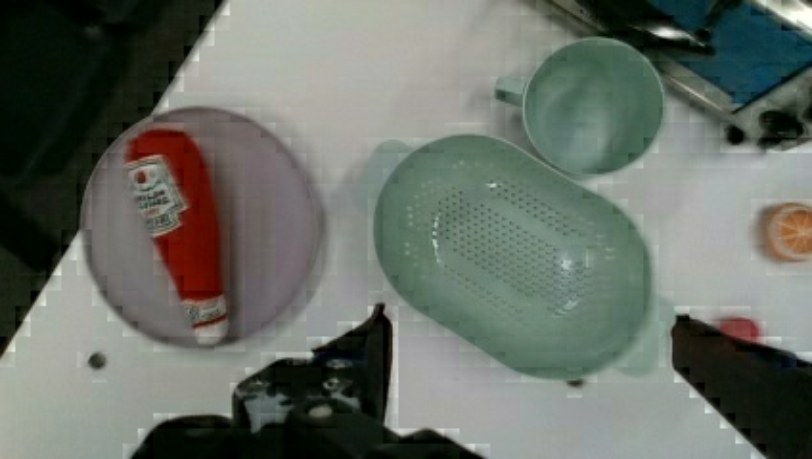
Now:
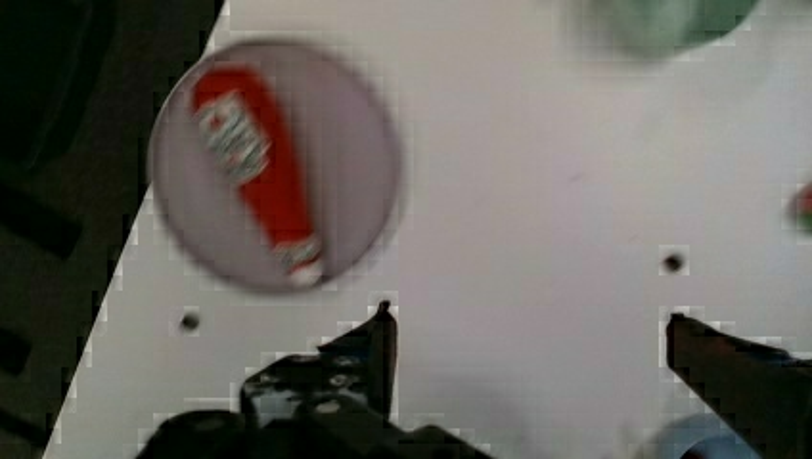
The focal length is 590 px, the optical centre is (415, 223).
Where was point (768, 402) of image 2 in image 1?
on the gripper
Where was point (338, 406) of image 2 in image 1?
on the gripper
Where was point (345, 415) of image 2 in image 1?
on the gripper
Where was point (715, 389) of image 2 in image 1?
on the gripper
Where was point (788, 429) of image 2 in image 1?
on the gripper
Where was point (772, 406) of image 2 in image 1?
on the gripper
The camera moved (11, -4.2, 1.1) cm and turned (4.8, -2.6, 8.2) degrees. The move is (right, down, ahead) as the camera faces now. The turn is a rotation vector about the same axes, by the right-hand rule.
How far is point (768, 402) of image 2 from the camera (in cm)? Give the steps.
Same point in image 1: it moves with the camera, so can't triangulate
Depth ~ 12.6 cm
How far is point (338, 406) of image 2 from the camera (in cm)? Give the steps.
Same point in image 1: it moves with the camera, so can't triangulate
Depth ~ 10.2 cm
